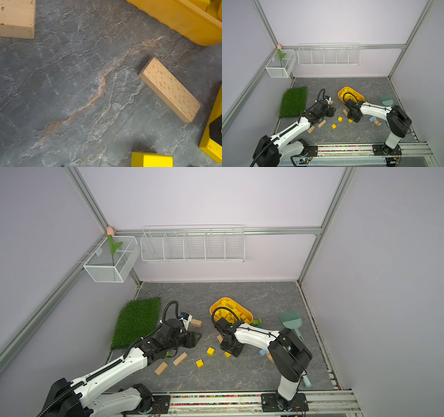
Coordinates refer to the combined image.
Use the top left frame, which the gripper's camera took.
Find how much deeper point (130,55) is than point (26,64) in this image. In centimetres, please.
=> 3.4 centimetres
how far apart point (137,125) and point (58,53)
In centimetres, please.
=> 10.9 centimetres
the depth at point (159,89) (centimetres)?
=> 24.5 centimetres
Check if point (58,53) is closer to camera than point (184,40). (yes/no)
=> yes
Tell me how far into the scene point (57,103) sits, measured from the camera. In centimetres, please.
=> 22.7 centimetres
From this vantage point, how far off is point (137,125) (centimetres)?
=> 24.7 centimetres
